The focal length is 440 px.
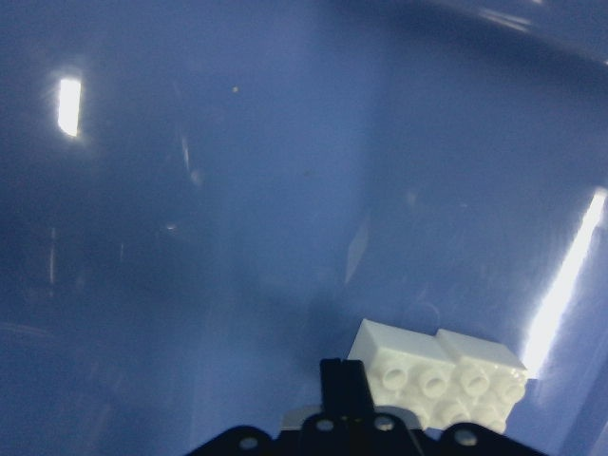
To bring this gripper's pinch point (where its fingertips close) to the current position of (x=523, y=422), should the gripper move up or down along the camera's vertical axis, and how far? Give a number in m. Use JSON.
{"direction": "down", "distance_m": 0.030}

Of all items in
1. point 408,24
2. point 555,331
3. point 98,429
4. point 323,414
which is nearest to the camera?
point 323,414

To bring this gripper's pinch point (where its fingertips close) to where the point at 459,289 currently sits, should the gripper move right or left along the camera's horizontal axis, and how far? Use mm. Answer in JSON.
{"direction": "right", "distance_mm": 47}

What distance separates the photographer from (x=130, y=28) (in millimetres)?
127

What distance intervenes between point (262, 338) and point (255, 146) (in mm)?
71

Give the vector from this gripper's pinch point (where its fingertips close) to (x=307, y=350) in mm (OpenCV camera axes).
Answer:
(-12, -11, 9)

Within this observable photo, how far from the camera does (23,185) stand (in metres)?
0.135

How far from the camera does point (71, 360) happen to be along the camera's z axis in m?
0.155

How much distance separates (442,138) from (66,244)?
13.0 centimetres

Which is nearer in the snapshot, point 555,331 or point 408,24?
point 408,24

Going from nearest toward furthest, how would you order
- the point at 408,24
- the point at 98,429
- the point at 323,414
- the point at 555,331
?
the point at 323,414 < the point at 408,24 < the point at 98,429 < the point at 555,331

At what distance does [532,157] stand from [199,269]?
12.6cm

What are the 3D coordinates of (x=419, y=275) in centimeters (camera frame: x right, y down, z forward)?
(4.3, 1.7, 16.7)

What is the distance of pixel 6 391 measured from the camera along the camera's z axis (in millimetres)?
155

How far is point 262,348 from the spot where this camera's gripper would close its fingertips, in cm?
3.2

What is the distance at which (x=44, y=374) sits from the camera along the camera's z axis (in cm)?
15.5

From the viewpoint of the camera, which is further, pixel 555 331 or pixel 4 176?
pixel 555 331

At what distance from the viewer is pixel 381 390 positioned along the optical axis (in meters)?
0.155

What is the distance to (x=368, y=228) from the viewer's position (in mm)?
158

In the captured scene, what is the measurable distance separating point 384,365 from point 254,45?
0.113 meters

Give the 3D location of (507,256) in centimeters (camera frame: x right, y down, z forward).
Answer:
(7.8, 1.0, 17.1)

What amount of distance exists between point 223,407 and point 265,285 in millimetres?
53

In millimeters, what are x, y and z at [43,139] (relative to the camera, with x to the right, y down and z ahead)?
(-79, -27, 132)

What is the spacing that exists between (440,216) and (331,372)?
2.68 inches

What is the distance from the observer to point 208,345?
16.2 centimetres

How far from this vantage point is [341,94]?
0.142 meters

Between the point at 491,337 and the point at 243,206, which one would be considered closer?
the point at 243,206
